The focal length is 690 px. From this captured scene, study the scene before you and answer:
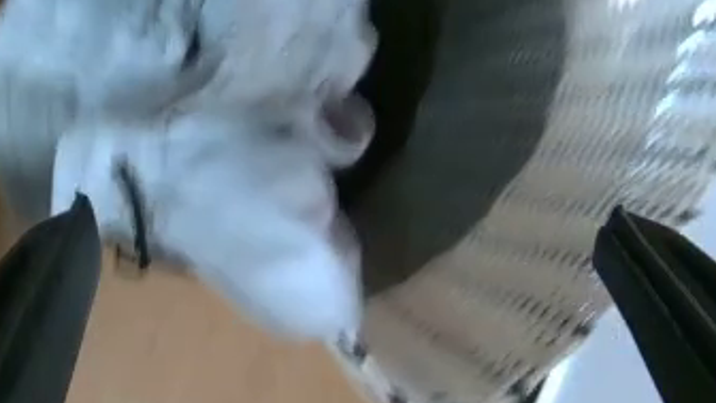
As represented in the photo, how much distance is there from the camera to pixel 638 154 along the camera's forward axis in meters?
0.424

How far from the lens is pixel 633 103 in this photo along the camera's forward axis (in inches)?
17.32

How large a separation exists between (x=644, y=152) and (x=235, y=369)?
510mm

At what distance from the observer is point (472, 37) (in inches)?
21.69

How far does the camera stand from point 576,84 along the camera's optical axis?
0.476 m

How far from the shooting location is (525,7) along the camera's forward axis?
0.511 metres

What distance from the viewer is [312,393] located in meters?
0.821

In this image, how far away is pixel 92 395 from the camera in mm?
677

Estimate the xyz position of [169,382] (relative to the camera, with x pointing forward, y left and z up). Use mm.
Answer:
(724, 204, -196)

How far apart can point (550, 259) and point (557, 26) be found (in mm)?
167

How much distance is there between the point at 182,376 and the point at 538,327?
0.463 meters

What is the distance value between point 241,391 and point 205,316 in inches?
4.01

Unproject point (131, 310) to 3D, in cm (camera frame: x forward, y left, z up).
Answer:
(69.5, 23.5, -11.2)

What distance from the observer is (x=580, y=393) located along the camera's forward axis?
848 millimetres

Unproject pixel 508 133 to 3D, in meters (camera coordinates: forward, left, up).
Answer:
(0.512, -0.107, 0.048)

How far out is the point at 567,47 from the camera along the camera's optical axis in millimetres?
484
